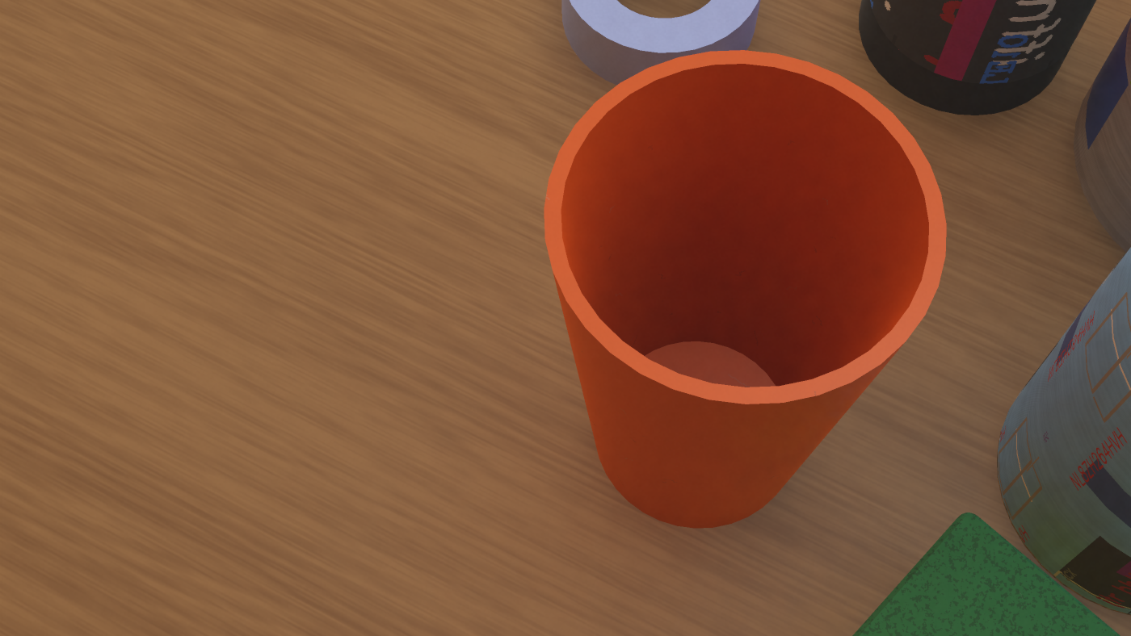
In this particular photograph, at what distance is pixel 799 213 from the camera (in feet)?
0.984

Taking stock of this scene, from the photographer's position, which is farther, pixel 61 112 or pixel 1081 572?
pixel 61 112

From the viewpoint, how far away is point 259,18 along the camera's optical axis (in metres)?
0.402

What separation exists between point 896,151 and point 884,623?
0.097 m

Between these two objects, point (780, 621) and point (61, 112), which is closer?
point (780, 621)

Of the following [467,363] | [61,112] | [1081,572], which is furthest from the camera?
[61,112]

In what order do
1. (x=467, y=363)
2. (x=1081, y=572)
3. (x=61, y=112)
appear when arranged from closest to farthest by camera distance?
(x=1081, y=572)
(x=467, y=363)
(x=61, y=112)

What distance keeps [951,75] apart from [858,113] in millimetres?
120

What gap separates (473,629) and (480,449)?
0.141ft

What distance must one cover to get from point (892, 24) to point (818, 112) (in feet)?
0.376

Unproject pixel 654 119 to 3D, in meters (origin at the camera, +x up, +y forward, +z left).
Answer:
(0.038, 0.276, -0.017)

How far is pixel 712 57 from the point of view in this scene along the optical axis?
269mm

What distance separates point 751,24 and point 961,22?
0.057 m

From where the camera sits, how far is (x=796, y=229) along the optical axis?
0.999 feet

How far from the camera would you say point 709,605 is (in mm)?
334

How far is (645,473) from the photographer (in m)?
0.306

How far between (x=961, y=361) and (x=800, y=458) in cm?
8.0

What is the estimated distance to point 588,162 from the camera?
268 millimetres

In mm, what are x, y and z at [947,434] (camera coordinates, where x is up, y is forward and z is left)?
(-28, 351, -92)

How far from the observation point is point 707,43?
37.5cm

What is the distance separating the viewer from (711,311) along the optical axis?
0.344 metres

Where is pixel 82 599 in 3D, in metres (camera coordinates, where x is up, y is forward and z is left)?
(-0.064, 0.335, 0.110)

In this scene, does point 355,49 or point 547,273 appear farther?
point 355,49
